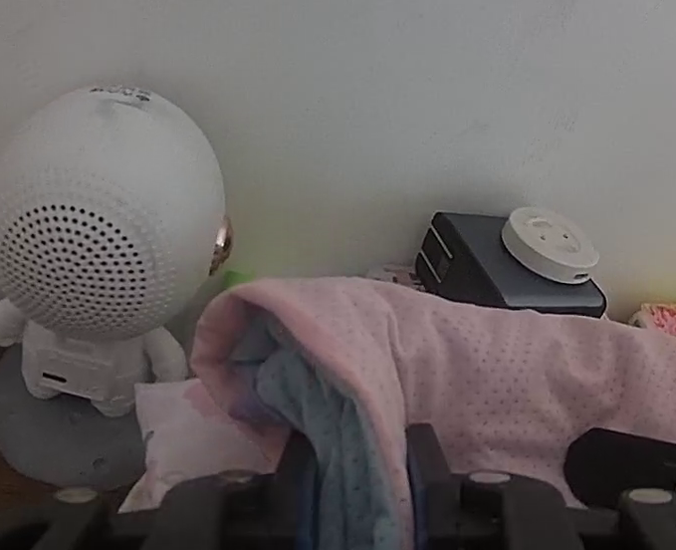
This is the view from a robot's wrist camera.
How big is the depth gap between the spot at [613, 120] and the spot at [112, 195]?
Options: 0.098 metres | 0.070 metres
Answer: 0.098 metres
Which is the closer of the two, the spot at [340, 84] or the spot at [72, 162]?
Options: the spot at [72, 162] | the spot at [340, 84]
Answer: the spot at [72, 162]
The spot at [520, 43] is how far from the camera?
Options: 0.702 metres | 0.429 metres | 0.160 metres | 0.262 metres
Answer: 0.262 metres
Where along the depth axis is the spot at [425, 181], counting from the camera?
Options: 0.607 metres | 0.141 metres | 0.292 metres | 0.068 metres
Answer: 0.292 metres
